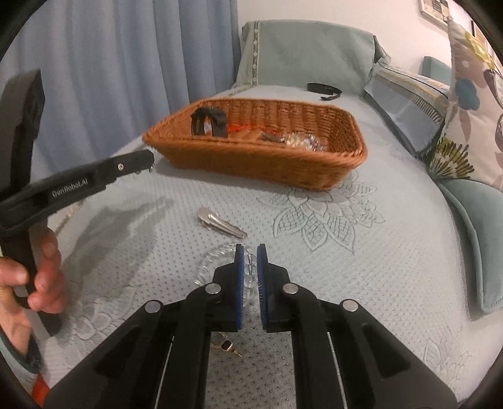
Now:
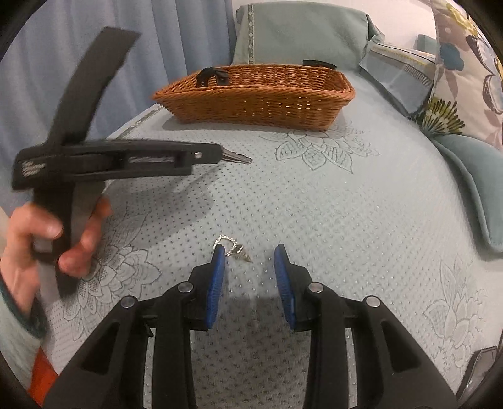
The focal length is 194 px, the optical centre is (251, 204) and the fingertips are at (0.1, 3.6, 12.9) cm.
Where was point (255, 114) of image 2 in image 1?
[254, 169]
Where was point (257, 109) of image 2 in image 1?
[256, 165]
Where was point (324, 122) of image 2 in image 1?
[330, 184]
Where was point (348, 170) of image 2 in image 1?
[350, 249]
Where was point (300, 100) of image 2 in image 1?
[304, 164]
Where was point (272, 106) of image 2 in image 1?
[272, 165]
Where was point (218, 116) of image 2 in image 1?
[213, 166]
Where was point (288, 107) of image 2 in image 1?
[290, 167]
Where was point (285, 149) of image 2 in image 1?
[284, 220]
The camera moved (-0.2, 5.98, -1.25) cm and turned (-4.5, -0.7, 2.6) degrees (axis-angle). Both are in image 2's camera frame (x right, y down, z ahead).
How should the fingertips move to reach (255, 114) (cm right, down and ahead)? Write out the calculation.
In image 1: (254, 169)
Lens distortion: too large to triangulate
Depth ≈ 23.1 cm
Right of the camera ≈ 0.6 cm
Down from the camera ≈ -11.7 cm
From the fingertips = (right, down, depth) - fingertips = (0.6, -11.7, 23.1) - (0.1, 3.6, 12.9) = (0.5, -15.3, 10.2) cm
Between the fingers? no
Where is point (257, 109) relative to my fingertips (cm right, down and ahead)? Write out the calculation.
In image 1: (256, 165)
Lens distortion: too large to triangulate
Depth ≈ 22.2 cm
Right of the camera ≈ 0.8 cm
Down from the camera ≈ -11.9 cm
From the fingertips = (right, down, depth) - fingertips = (0.8, -11.9, 22.2) - (0.1, 3.6, 12.9) = (0.7, -15.5, 9.3) cm
Between the fingers? no
